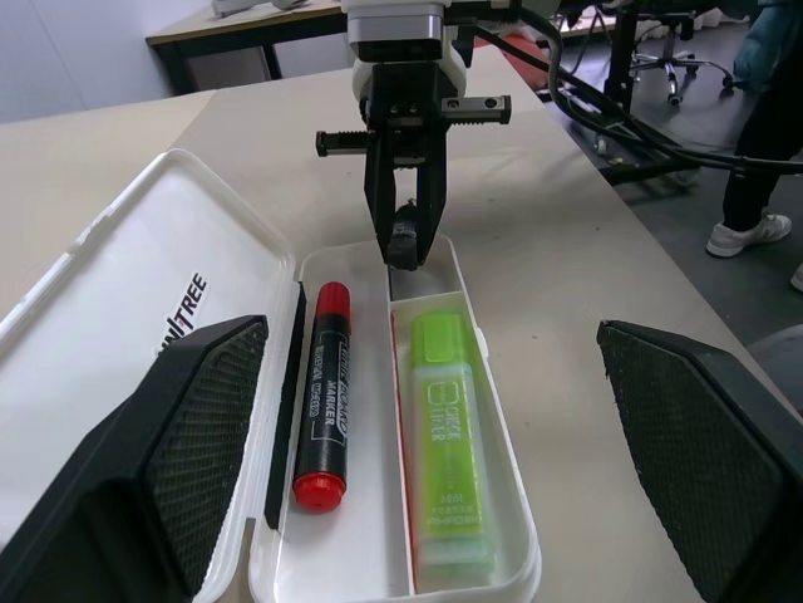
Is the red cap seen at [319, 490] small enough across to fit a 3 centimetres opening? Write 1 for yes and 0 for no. 1
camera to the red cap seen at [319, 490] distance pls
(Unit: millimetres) ~169 millimetres
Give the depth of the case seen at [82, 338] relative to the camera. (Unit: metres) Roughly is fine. ~0.15 metres
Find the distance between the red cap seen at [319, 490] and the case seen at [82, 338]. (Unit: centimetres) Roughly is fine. ~9 centimetres
